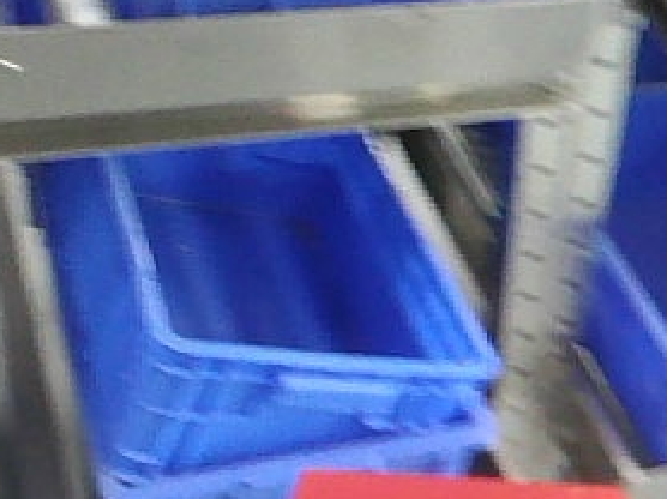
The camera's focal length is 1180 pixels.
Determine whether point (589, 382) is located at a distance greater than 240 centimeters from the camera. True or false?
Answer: false
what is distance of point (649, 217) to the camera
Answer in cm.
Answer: 158.4 centimeters
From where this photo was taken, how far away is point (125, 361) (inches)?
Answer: 38.9 inches
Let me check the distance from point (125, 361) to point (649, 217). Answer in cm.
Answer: 85.5 centimeters
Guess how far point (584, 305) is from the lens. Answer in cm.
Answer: 129.7 centimeters
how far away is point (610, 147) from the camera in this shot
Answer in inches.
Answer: 44.8 inches
